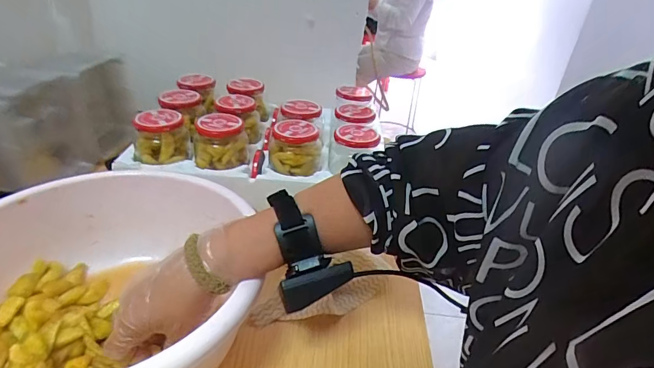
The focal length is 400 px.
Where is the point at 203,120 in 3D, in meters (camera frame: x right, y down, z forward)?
(-0.188, -0.097, 0.616)

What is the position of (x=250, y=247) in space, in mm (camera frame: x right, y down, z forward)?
(-65, 54, 345)

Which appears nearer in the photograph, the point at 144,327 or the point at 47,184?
the point at 144,327

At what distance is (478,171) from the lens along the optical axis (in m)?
0.304

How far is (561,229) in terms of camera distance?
0.236 m

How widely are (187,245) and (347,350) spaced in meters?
0.212

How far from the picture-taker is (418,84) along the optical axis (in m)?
2.838

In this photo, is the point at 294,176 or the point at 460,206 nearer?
the point at 460,206

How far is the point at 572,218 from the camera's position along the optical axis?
9.17 inches

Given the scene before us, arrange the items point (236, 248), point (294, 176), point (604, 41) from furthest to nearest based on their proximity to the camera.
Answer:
1. point (604, 41)
2. point (294, 176)
3. point (236, 248)

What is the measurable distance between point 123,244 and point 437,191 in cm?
40.1

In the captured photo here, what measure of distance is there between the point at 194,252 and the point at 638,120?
326 millimetres

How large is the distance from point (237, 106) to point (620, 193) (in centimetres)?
56.8

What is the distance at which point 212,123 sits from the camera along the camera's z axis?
24.00 inches

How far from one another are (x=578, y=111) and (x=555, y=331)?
0.141 metres

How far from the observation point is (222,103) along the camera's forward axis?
68.7 centimetres

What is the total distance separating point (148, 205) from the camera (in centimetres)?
49.8

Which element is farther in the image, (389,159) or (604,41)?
(604,41)

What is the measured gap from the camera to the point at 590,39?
1.299 m

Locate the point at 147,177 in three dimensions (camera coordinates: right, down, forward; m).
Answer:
(-0.213, -0.008, 0.480)

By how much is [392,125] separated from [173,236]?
254.8 centimetres

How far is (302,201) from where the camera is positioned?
36.7 cm

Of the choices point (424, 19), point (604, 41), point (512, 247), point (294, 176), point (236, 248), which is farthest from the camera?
point (424, 19)
